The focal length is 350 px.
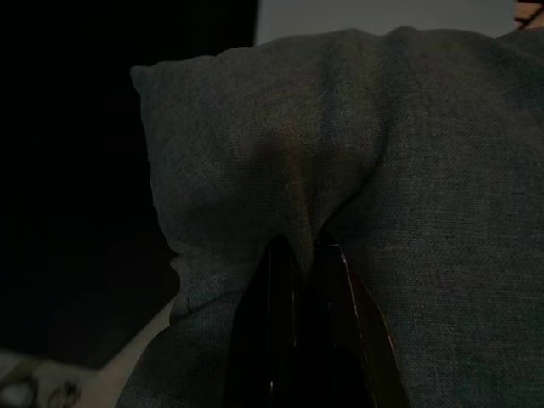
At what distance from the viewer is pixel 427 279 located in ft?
0.295

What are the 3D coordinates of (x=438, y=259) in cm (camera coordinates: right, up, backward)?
(4.3, -1.5, -9.1)

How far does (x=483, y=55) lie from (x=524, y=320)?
8.5 centimetres

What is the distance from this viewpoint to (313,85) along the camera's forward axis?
0.343ft

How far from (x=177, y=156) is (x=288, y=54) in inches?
1.89

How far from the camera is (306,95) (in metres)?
0.103

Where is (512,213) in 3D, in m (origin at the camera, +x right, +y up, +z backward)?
(0.065, -0.003, -0.094)

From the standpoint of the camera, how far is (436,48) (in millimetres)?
113

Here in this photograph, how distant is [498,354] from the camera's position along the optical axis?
8.3cm

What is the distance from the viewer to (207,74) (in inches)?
4.36

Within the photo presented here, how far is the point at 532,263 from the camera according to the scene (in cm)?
8.9

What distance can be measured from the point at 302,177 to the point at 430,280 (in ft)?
0.142

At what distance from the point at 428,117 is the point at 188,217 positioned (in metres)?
0.077

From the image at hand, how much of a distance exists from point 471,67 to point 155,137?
0.106m

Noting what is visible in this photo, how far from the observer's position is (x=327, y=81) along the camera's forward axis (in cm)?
10.5

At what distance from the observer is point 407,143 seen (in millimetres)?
97

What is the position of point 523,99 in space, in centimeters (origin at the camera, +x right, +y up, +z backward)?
(7.7, 3.2, -10.7)

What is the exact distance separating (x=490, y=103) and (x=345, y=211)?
0.056m
